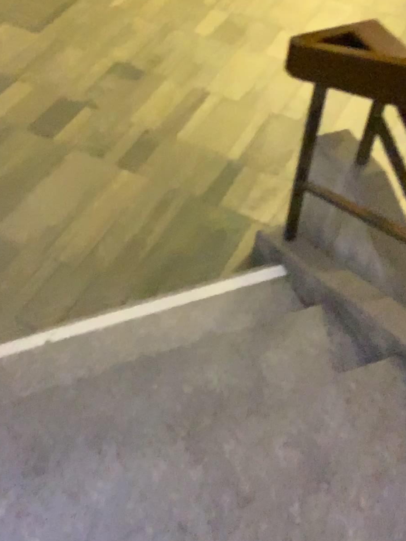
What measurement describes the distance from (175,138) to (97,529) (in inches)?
80.7

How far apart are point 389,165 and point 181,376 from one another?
0.94m

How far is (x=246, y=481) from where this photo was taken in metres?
1.81

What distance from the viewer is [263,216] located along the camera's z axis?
121 inches

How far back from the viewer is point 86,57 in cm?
375

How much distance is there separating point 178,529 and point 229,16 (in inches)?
124

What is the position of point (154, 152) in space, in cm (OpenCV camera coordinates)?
(-22, -54, 328)

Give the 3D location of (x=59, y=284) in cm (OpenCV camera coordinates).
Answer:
(-55, 5, 275)

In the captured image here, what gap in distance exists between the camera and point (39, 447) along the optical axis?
1.99 meters

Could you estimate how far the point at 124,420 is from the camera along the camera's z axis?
207cm

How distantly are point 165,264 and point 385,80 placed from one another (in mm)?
1281

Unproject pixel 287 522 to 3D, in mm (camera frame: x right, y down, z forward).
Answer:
(181, 544, 1645)

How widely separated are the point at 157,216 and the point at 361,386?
124 centimetres

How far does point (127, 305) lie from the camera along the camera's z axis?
2.68 m

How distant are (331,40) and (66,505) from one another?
5.03 ft

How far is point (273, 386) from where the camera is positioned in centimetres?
214

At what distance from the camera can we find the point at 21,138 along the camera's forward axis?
329 cm

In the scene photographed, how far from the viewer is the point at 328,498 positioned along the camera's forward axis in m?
1.69
